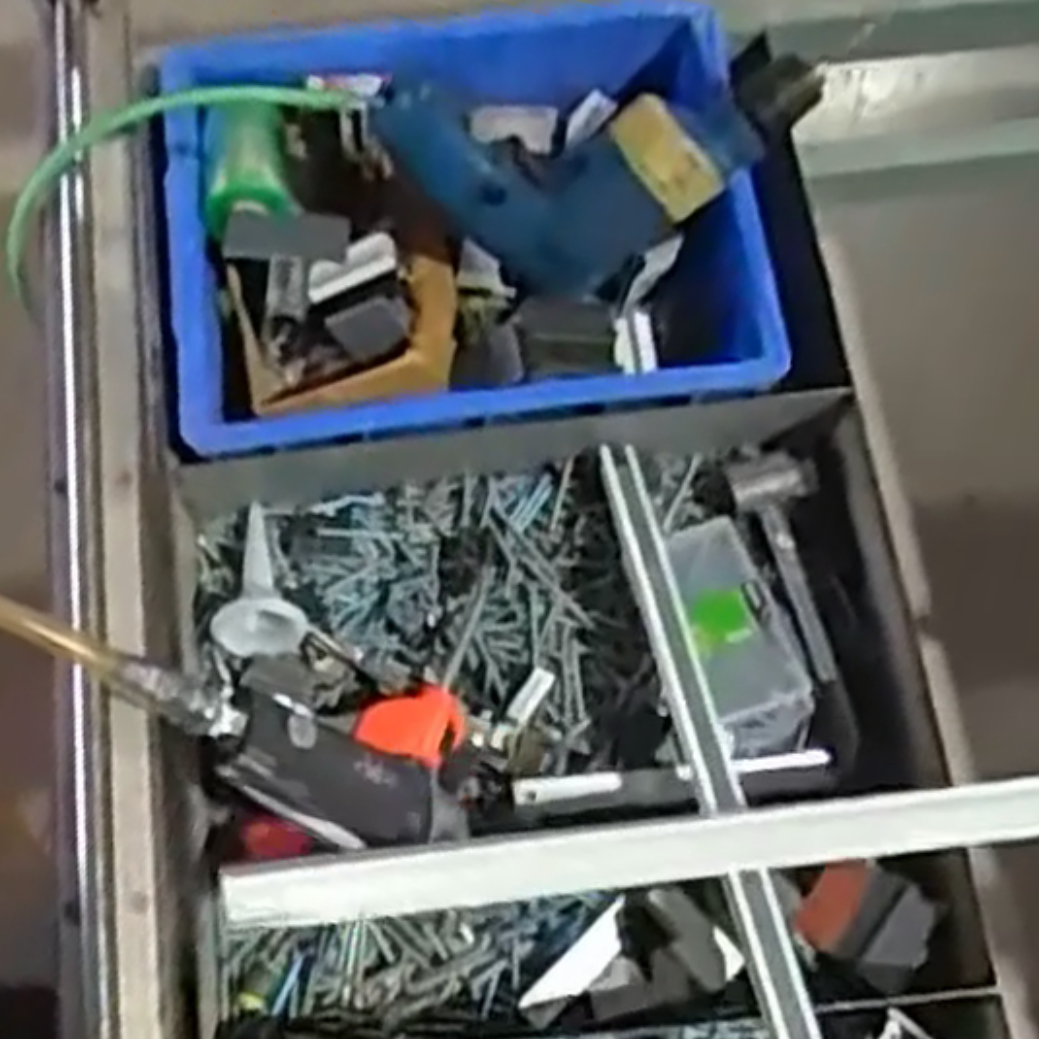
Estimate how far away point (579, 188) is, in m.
0.749
